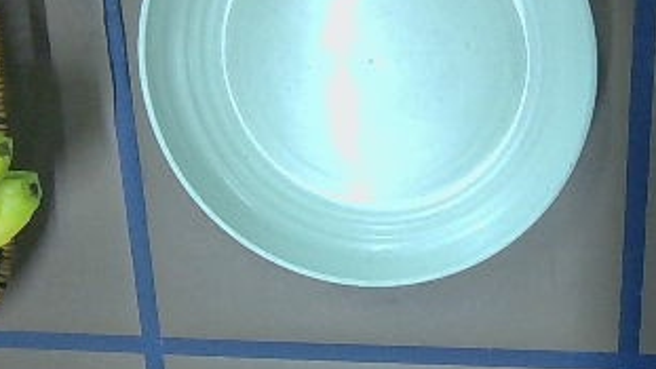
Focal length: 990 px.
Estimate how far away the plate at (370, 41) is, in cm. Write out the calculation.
Real span ≈ 19.6 cm
Edge pixels: (140, 55), (595, 55)
Span in the image = 595 - 140 = 455 px
Distance from the camera = focal length × real span / span in the image = 990 × 19.6 / 455 = 42.6 cm
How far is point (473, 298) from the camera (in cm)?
47.4
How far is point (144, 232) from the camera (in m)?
0.483
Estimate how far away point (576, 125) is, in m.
0.426
